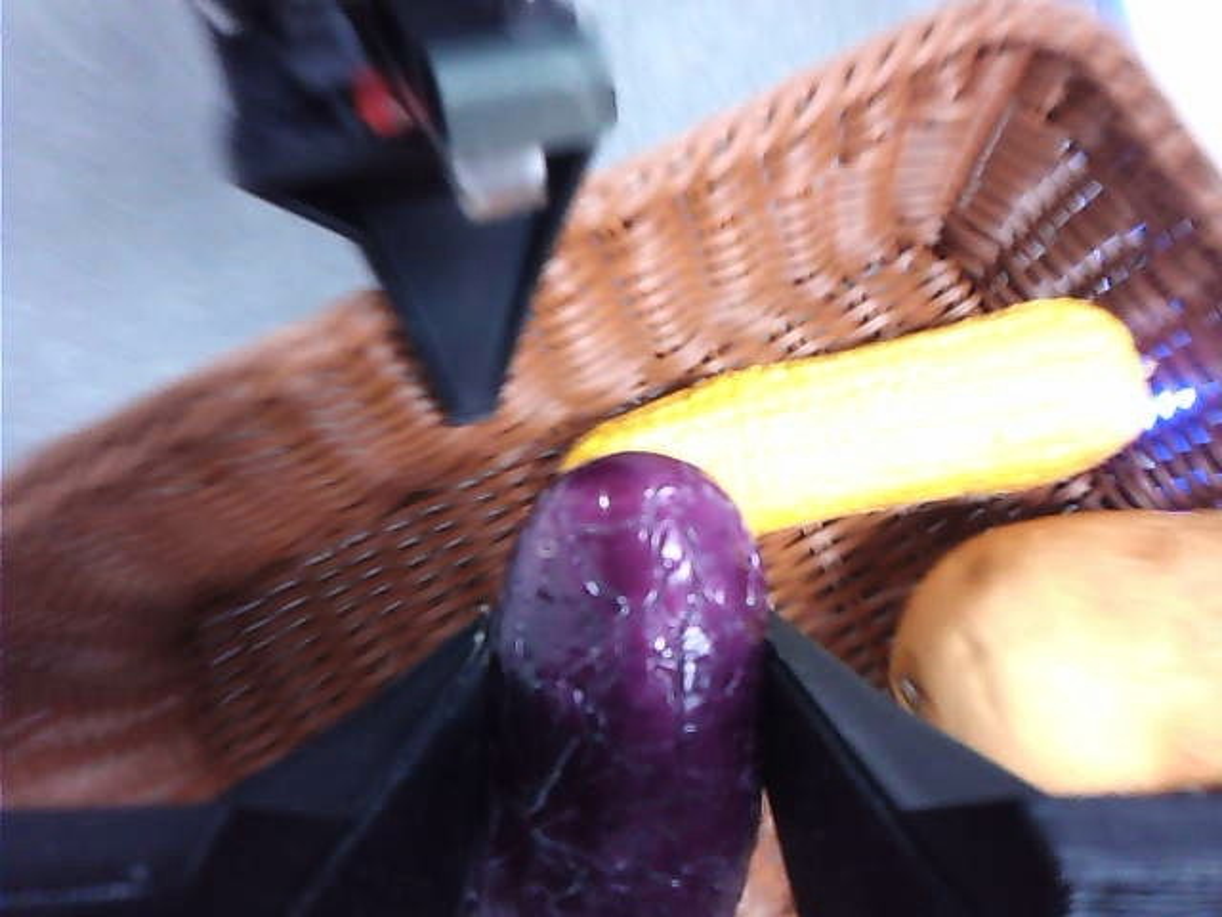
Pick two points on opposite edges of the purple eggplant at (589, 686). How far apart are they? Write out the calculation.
Actual size ≈ 3.2 cm
Edge pixels: (494, 678), (757, 702)
Size in the image = √((757 − 494)² + (702 − 678)²) = 264 px
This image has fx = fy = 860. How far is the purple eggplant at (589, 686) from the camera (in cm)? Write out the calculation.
Distance from the camera = focal length × actual size / size in the image = 860 × 3.2 / 264 = 10.4 cm
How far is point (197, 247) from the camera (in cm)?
33.2
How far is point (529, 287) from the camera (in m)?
0.182
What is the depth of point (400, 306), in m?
0.177
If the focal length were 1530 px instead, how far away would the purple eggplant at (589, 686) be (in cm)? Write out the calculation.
Distance from the camera = focal length × actual size / size in the image = 1530 × 3.2 / 264 = 18.5 cm
